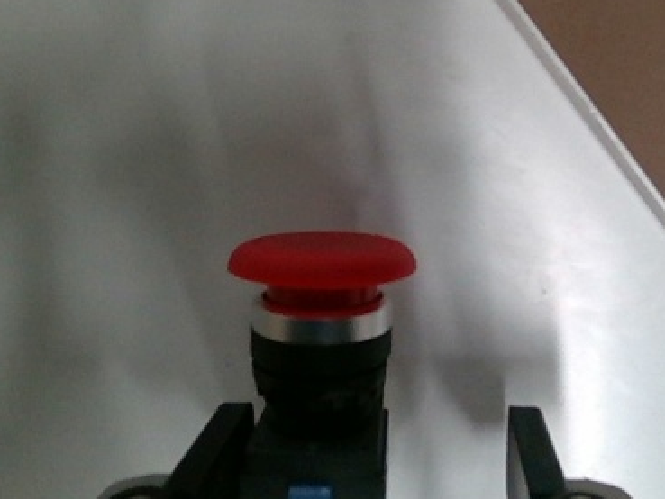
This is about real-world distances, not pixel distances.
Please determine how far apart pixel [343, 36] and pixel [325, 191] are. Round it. 4 cm
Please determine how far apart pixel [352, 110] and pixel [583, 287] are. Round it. 7 cm
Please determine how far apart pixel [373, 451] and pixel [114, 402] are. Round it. 8 cm
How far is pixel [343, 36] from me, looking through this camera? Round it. 17 cm
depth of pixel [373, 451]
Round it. 15 cm
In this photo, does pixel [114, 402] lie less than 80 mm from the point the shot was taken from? no
